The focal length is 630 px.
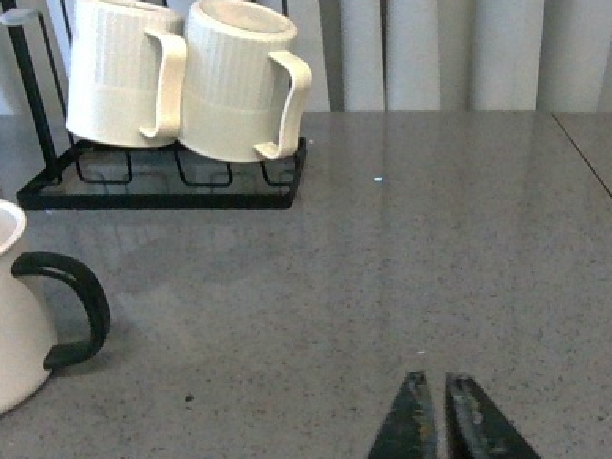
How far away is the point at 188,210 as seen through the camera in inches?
20.74

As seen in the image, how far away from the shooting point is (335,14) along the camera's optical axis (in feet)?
2.338

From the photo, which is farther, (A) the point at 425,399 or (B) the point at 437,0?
(B) the point at 437,0

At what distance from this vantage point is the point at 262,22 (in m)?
0.450

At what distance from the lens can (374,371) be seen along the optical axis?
0.337m

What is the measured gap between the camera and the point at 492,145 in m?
0.617

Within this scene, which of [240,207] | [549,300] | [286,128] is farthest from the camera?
[240,207]

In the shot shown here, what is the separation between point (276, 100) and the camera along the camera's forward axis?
18.06 inches

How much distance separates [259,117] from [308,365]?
198mm

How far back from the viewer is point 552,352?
1.114 feet

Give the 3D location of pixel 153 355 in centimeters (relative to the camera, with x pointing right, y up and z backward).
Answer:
(-8.5, -7.2, -36.2)

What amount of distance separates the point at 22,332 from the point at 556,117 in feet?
1.912

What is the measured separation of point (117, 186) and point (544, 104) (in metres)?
0.501

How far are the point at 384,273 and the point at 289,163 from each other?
200 mm

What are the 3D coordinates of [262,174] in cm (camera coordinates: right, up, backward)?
(-3.8, 4.9, -56.8)

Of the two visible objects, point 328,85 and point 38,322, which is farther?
point 328,85

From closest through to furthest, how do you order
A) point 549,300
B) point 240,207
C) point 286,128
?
point 549,300 < point 286,128 < point 240,207

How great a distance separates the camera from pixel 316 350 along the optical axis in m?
0.356

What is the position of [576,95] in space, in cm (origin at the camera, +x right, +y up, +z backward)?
(31.9, 15.9, -71.8)

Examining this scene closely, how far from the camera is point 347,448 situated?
0.955 feet

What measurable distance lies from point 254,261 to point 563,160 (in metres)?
0.322

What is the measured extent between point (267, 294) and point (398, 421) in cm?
33.0
